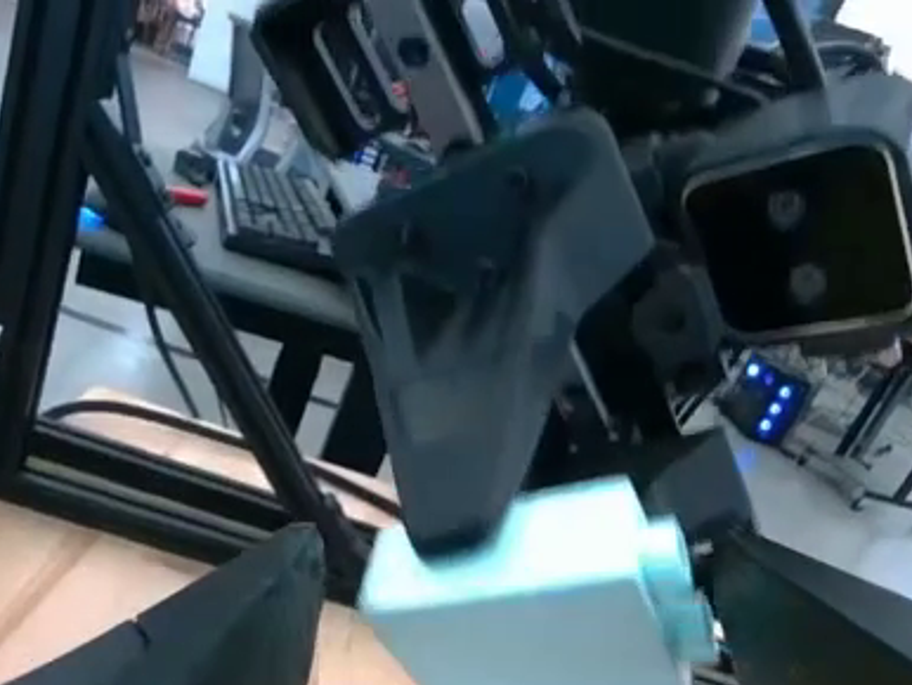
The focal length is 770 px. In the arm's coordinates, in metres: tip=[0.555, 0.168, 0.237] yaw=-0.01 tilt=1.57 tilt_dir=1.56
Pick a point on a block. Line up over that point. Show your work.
Block: at (535, 620)
Going straight down, the gripper lands at: (524, 559)
Offset right in the image ≈ 0.001 m
Offset up in the image ≈ -0.011 m
Image right, in the arm's axes = (cos(yaw), sin(yaw)) = (cos(-0.01), sin(-0.01)) = (1.000, -0.010)
Image up, in the arm's axes = (-sin(yaw), cos(yaw)) = (0.010, 1.000)
Move = offset right × image right + offset up × image up = 0.001 × (1.000, -0.010) + (-0.011) × (0.010, 1.000) = (0.001, -0.011) m
New position = tip + move = (0.555, 0.168) + (0.001, -0.011) = (0.556, 0.157) m
Distance to move = √(0.001² + (-0.011)²) = 0.011 m
Lined up already (within 0.02 m)? 0.011 < 0.02, so yes
